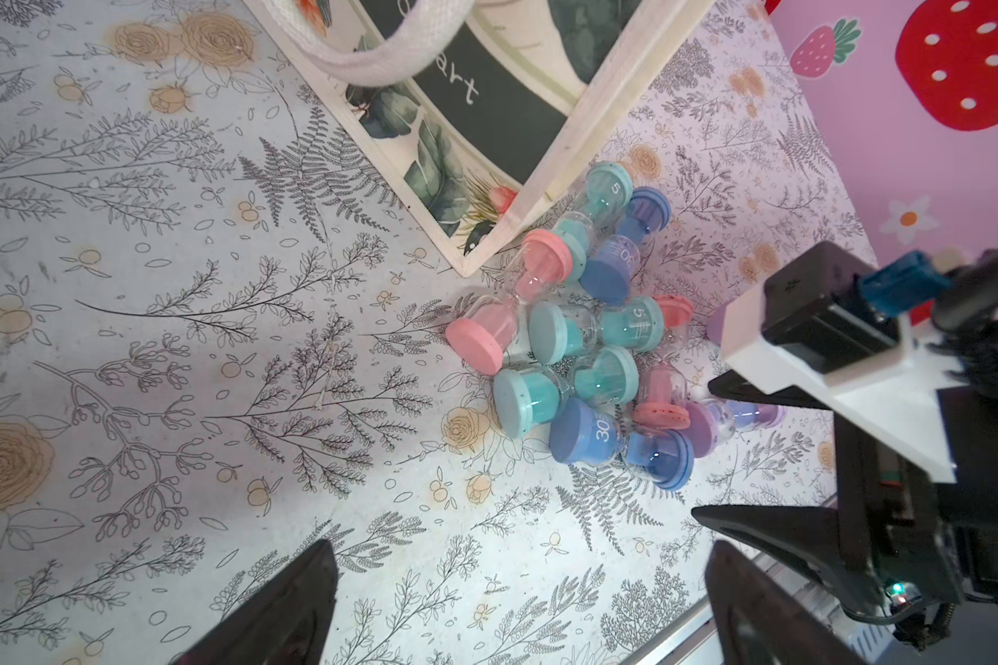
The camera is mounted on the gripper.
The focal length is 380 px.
Would a 30cm advance of the TCP along its approach vector fall short of the bag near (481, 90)? (yes/no) Answer: No
Tell me the sideways distance I'd have to cover to line up with the bag. Use cm. Answer: Left by 2.3cm
in my own camera frame should I move up or down so I'm pointing straight at the bag Answer: Up
